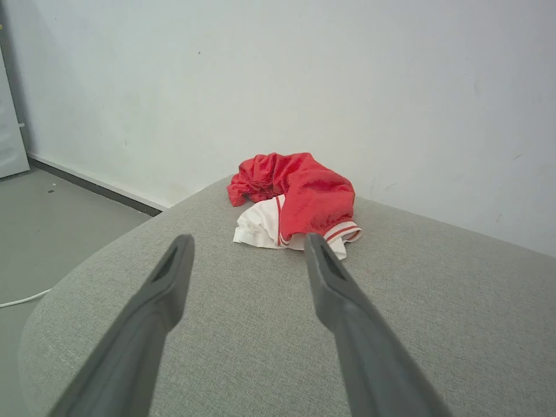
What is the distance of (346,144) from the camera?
27.15 inches

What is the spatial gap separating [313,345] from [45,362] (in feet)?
0.809

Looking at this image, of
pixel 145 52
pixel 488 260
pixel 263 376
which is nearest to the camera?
pixel 263 376

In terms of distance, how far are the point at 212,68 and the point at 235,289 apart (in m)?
0.652

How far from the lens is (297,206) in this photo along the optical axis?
335 mm

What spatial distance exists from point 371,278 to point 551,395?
17.2 centimetres

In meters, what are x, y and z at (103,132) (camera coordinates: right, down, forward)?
(-0.655, -0.284, 1.023)

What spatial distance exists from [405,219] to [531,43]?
0.382 m

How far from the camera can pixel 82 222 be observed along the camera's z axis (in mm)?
1016

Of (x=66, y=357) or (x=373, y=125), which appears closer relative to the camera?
(x=66, y=357)

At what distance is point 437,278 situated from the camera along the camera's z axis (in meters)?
0.346

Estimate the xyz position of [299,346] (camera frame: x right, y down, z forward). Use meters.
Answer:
(0.019, 0.123, 0.259)

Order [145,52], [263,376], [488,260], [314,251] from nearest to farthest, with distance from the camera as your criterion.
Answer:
[314,251] → [263,376] → [488,260] → [145,52]

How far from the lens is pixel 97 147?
3.526 feet

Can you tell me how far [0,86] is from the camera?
3.371 ft

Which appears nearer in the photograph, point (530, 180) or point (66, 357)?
point (66, 357)

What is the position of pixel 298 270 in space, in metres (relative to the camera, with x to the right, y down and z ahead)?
(0.023, 0.071, 0.333)

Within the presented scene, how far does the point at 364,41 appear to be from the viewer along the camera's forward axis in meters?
0.589

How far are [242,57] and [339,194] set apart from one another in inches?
20.06

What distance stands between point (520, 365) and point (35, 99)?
5.375ft

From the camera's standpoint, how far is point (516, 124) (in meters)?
0.547

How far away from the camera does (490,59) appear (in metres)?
0.523

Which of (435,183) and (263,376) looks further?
(435,183)
